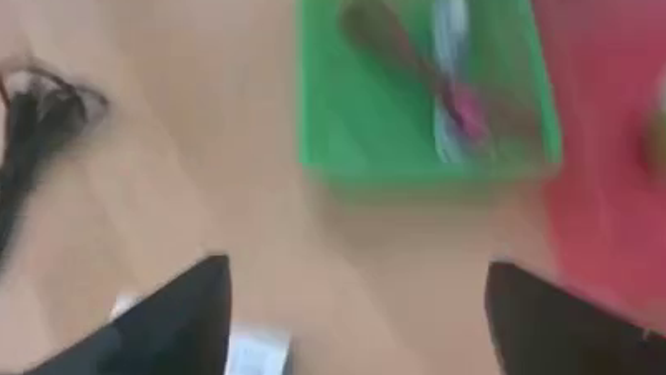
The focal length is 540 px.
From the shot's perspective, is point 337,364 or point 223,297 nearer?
point 223,297

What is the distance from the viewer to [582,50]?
314 mm

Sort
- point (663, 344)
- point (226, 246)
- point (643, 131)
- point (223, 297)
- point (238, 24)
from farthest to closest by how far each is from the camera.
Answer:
point (238, 24) → point (643, 131) → point (226, 246) → point (223, 297) → point (663, 344)

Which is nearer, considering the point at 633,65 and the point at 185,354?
the point at 185,354

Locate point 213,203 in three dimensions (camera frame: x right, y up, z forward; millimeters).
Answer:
(-62, -8, 279)

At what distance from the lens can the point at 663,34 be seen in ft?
1.05

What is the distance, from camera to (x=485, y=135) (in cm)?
27.1

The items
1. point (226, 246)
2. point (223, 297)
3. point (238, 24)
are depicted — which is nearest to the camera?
point (223, 297)

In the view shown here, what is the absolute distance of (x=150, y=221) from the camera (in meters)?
0.28

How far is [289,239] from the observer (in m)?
0.27

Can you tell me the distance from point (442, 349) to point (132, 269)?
0.15 meters

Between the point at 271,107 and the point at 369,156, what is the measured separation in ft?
0.21

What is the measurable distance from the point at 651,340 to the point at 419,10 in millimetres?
284

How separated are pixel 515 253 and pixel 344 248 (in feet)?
0.28

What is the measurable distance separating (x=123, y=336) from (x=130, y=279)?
20.7cm

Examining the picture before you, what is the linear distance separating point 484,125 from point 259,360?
157mm

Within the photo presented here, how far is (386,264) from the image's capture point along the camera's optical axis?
0.26 meters

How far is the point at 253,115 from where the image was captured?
0.988ft

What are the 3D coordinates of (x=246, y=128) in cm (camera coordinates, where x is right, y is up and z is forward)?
(-4.8, 3.2, 29.8)

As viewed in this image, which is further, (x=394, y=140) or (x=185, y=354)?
(x=394, y=140)

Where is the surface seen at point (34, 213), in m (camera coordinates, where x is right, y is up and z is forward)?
(-0.156, -0.013, 0.279)

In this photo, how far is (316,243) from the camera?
10.57 inches

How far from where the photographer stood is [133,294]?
0.850 ft
